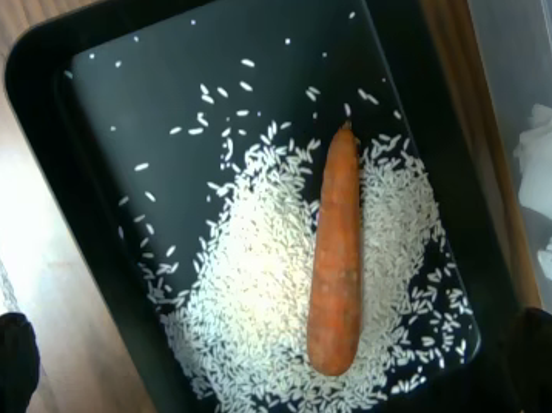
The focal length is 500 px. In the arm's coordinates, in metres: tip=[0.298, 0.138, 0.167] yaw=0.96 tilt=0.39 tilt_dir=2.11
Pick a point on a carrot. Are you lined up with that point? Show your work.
Carrot: pixel (336, 270)
Where the gripper would land: (211, 191)
Offset right in the image ≈ 0.062 m
Offset up in the image ≈ -0.038 m
Image right, in the arm's axes = (cos(yaw), sin(yaw)) = (cos(0.96), sin(0.96)) = (0.574, 0.819)
Image up, in the arm's axes = (-sin(yaw), cos(yaw)) = (-0.819, 0.574)
Move = offset right · image right + offset up · image up = 0.062 · (0.574, 0.819) + (-0.038) · (-0.819, 0.574) = (0.067, 0.029) m
Goal = tip + move = (0.298, 0.138) + (0.067, 0.029) = (0.365, 0.167) m
Length of the move = √(0.067² + 0.029²) = 0.073 m
Lined up (within 0.02 m)? 0.073 ≥ 0.02, so no
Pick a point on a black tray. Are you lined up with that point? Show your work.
Black tray: pixel (100, 107)
Where the gripper would land: (211, 191)
Offset right in the image ≈ -0.056 m
Offset up in the image ≈ 0.044 m
Image right, in the arm's axes = (cos(yaw), sin(yaw)) = (cos(0.96), sin(0.96)) = (0.574, 0.819)
Image up, in the arm's axes = (-sin(yaw), cos(yaw)) = (-0.819, 0.574)
Move = offset right · image right + offset up · image up = -0.056 · (0.574, 0.819) + 0.044 · (-0.819, 0.574) = (-0.068, -0.021) m
Goal = tip + move = (0.298, 0.138) + (-0.068, -0.021) = (0.230, 0.117) m
Length of the move = √((-0.068)² + (-0.021)²) = 0.071 m
Lined up (within 0.02 m)? 0.071 ≥ 0.02, so no
